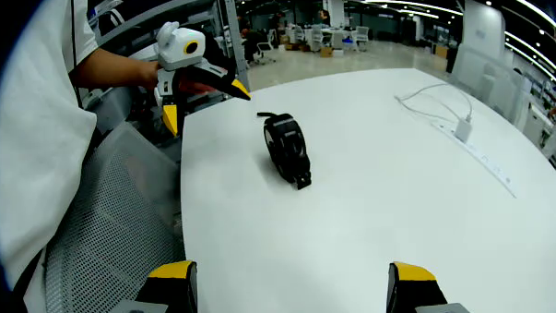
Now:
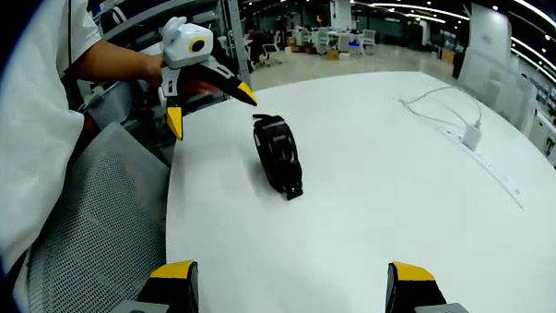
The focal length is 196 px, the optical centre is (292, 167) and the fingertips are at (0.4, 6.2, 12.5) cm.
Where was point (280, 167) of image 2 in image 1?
[290, 160]
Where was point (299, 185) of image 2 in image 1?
[308, 175]
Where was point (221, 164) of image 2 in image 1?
[232, 160]
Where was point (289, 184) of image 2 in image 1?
[298, 175]
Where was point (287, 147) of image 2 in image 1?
[297, 141]
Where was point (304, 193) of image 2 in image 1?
[312, 184]
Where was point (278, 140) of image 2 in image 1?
[290, 136]
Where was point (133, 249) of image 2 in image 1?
[148, 245]
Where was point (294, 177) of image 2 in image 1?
[303, 169]
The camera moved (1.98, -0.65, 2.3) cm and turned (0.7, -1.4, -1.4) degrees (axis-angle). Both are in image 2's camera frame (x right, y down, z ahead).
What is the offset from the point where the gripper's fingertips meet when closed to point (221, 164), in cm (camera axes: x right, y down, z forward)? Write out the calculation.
Same point in image 1: (232, 160)
Lens distortion: too large to triangulate
Estimated depth ~ 31.4 cm
Right of the camera ~ -11.9 cm
Down from the camera ~ -0.4 cm
Offset = (right, down, depth) - fingertips = (-11.9, -0.4, 31.4) - (0.4, 6.2, 12.5) = (-12.3, -6.6, 18.9) cm
Between the fingers? no
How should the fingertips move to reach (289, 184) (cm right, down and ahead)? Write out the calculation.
Same point in image 1: (298, 175)
Lens distortion: small
Without the rotation = (298, 175) rotated by (-0.7, 1.4, 1.4) degrees = (303, 178)
Disparity in x = 303 - 289 = 14 px
Pixels from centre = 303 - 292 = 11 px
Depth = (focal length * move right - pixels from centre * move ahead) / disparity = (196 * 1.98 - 11 * 2.3) / 14 = (388.08 - 25.3) / 14 = 362.78 / 14 = 25.9 cm
Right of the camera = (x - centre x) * depth / focal length = (289 - 292) * 25.9 / 196 = -0.4 cm
Down from the camera = (y - centre y) * depth / focal length = (184 - 167) * 25.9 / 196 = 2.2 cm
Offset = (right, down, depth) - fingertips = (-0.4, 2.2, 25.9) - (0.4, 6.2, 12.5) = (-0.8, -4.0, 13.4) cm
Between the fingers? no
